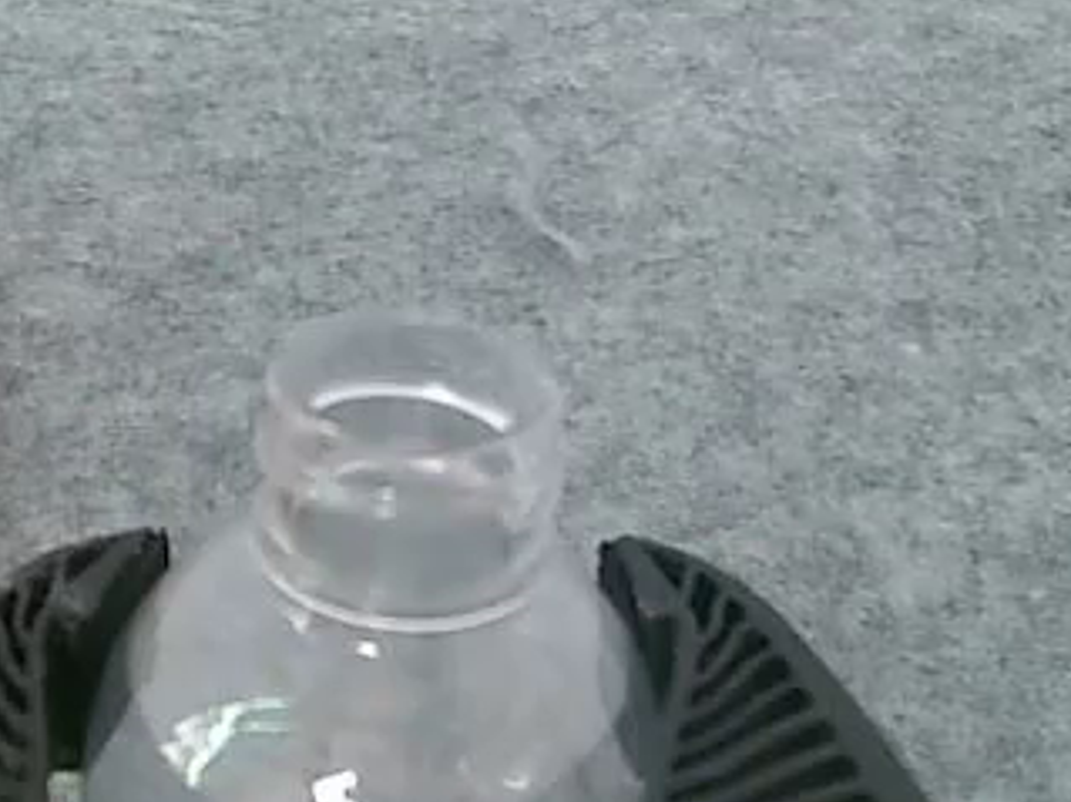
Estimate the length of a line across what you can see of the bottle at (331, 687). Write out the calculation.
Real size ~ 3.9 cm
Endpoints: (102, 687), (636, 687)
Size in pixels = 636 - 102 = 534 px
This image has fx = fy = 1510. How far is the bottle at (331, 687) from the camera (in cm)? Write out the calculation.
Depth = focal length * real size / size in pixels = 1510 * 3.9 / 534 = 11.0 cm
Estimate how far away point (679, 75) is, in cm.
38.0
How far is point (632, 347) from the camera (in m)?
0.32
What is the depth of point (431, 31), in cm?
38.6
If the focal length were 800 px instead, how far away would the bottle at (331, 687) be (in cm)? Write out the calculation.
Depth = focal length * real size / size in pixels = 800 * 3.9 / 534 = 5.8 cm
